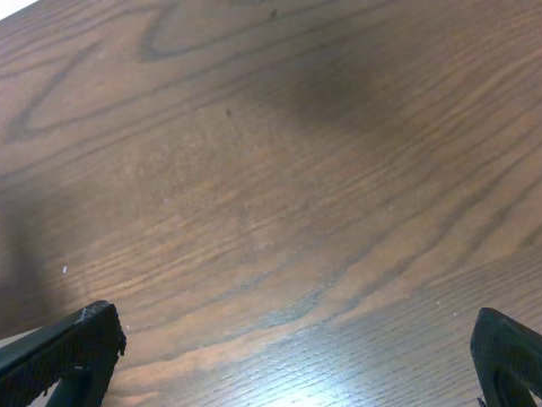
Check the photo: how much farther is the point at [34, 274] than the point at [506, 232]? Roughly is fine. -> Behind the point at [506, 232], at a greater camera distance, sits the point at [34, 274], by 68 mm.
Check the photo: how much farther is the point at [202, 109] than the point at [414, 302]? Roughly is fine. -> Behind the point at [414, 302], at a greater camera distance, sits the point at [202, 109], by 44 mm.
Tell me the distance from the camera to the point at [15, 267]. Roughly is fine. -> The range from the camera to the point at [15, 267] is 315 mm.
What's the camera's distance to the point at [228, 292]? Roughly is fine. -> Measured from the camera, the point at [228, 292] is 278 mm away.
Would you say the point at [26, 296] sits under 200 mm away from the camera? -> no
